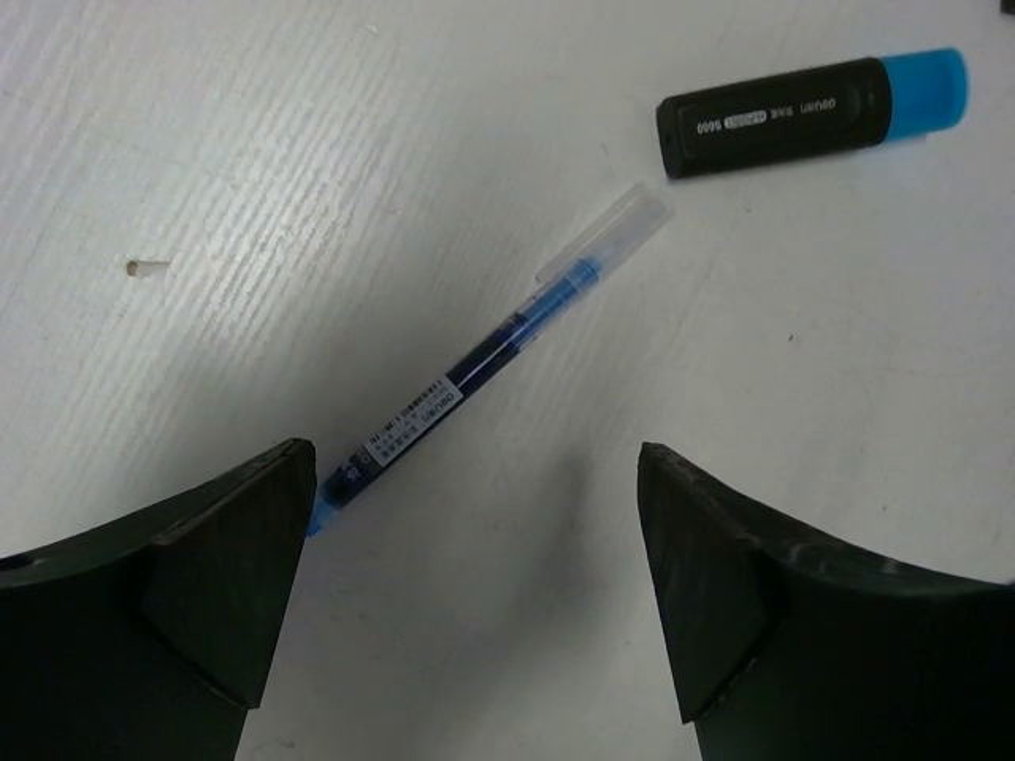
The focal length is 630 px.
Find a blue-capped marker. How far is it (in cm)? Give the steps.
Location: (868, 102)
Endpoints: (806, 69), (822, 152)
Apparent size = √((822 − 806)² + (152 − 69)²) = 85 px
Actual size ≈ 2.5 cm
Distance from the camera = focal length × actual size / apparent size = 630 × 2.5 / 85 = 18.5 cm
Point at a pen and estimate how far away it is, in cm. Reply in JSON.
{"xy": [631, 221], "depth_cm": 19.1}
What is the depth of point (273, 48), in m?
0.159
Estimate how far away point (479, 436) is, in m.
0.186
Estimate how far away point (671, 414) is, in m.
0.203
